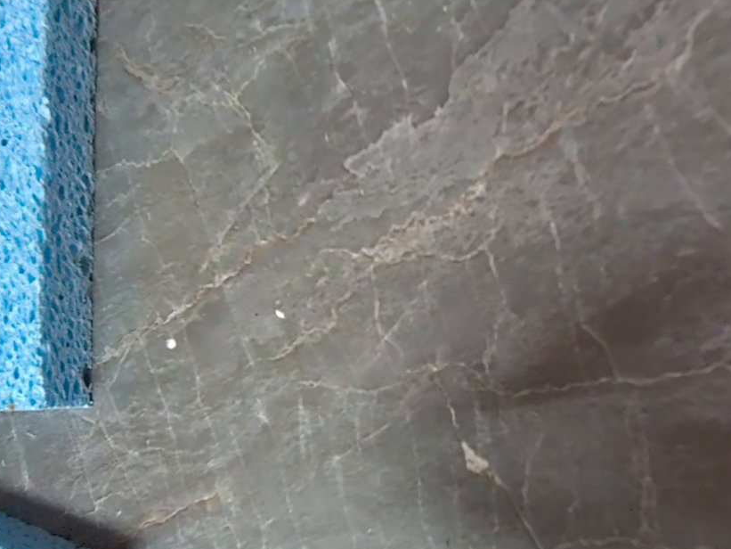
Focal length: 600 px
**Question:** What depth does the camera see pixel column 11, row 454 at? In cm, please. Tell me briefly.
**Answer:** Pixel column 11, row 454 is at a depth of 21.2 cm.

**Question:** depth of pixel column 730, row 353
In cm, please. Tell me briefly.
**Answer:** The estimated depth of pixel column 730, row 353 from the camera is 10.1 cm.

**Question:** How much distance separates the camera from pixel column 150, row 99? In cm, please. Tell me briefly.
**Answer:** In camera coordinates, pixel column 150, row 99 has a depth of 19.5 cm.

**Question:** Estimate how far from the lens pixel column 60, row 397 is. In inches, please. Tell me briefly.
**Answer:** Seen from the camera, pixel column 60, row 397 lies at a depth of 7.4 in.

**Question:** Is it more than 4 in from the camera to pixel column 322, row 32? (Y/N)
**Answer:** Y.

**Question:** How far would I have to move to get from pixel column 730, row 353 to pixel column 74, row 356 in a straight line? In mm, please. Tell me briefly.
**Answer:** Between pixel column 730, row 353 and pixel column 74, row 356, the distance is 176 mm.

